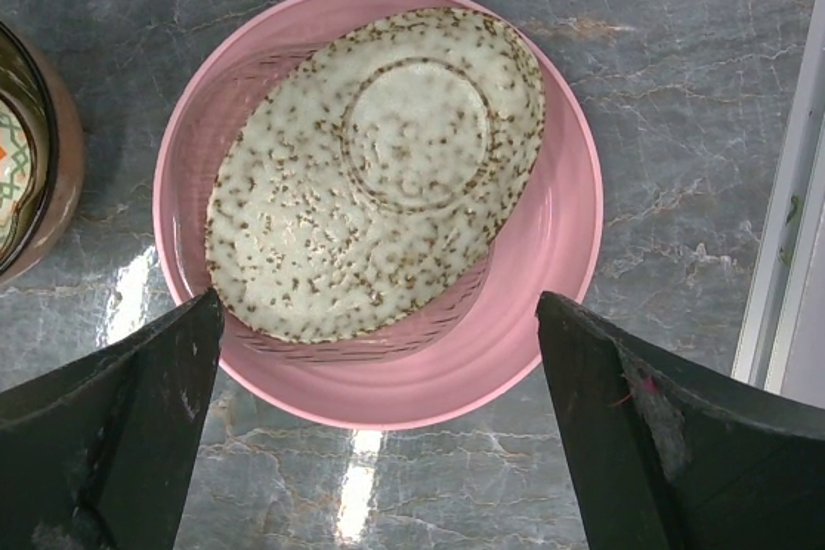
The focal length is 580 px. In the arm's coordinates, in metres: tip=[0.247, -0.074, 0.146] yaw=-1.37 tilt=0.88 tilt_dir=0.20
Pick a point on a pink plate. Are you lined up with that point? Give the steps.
Pink plate: pixel (547, 243)
Going straight down, the gripper lands at: (381, 278)
Offset right in the image ~ 0.080 m
Offset up in the image ~ 0.014 m
Image right, in the arm's axes = (cos(yaw), sin(yaw)) = (cos(-1.37), sin(-1.37)) = (0.199, -0.980)
Image up, in the arm's axes = (-sin(yaw), cos(yaw)) = (0.980, 0.199)
Move = offset right * image right + offset up * image up = 0.080 * (0.199, -0.980) + 0.014 * (0.980, 0.199) = (0.030, -0.076) m
Target = tip + move = (0.247, -0.074) + (0.030, -0.076) = (0.277, -0.150) m
Length of the move = sqrt(0.030**2 + (-0.076)**2) = 0.082 m
Lined up (within 0.02 m)? 0.082 >= 0.02, so no
